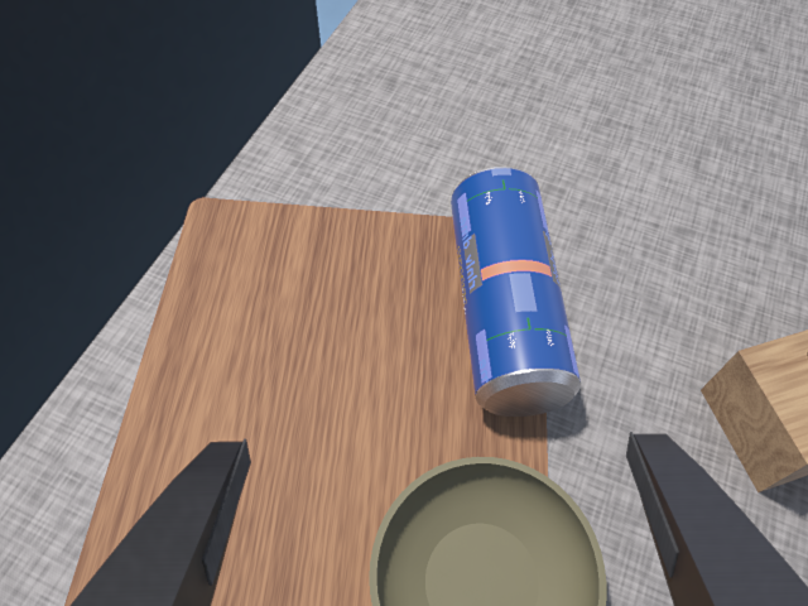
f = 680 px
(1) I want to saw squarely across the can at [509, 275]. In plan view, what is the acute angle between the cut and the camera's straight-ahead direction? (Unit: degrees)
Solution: 86 deg
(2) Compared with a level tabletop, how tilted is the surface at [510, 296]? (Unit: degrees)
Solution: 14 deg
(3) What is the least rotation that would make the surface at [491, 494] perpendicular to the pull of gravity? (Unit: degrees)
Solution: 37 deg
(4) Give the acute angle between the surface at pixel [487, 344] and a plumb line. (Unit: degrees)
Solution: 41 deg
